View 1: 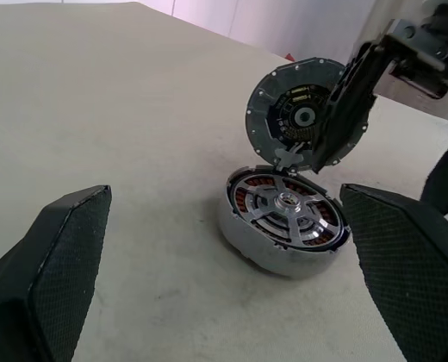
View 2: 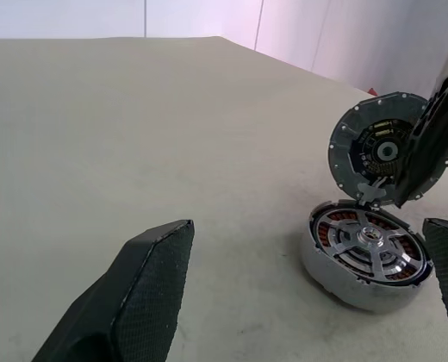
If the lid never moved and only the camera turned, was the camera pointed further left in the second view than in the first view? yes
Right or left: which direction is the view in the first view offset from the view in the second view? right
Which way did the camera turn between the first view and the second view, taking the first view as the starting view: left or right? left
